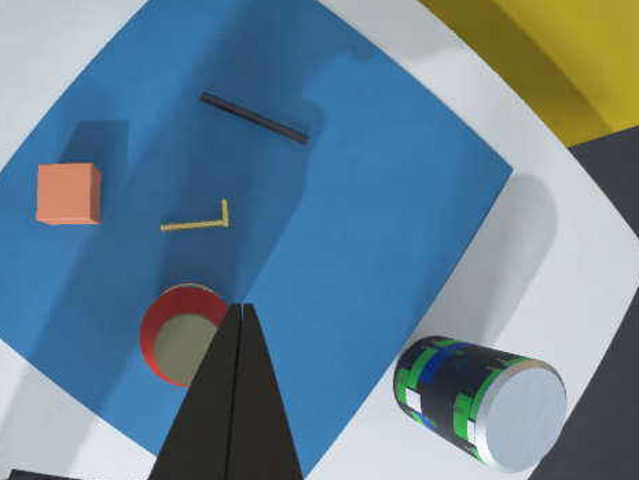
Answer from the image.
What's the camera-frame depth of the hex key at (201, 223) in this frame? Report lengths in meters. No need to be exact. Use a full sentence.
The hex key at (201, 223) appears at a camera distance of 0.32 m.

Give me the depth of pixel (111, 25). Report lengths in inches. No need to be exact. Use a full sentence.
Relative to the camera, pixel (111, 25) sits at a depth of 13 in.

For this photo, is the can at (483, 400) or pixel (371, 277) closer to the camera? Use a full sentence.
Of the can at (483, 400) and pixel (371, 277), the lower depth value goes to the can at (483, 400).

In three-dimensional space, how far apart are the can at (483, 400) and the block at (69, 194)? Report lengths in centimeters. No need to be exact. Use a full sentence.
The distance of the can at (483, 400) from the block at (69, 194) is about 26 cm.

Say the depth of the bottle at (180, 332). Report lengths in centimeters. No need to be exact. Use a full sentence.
The range from the camera to the bottle at (180, 332) is 20 cm.

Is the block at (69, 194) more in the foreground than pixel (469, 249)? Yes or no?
Yes

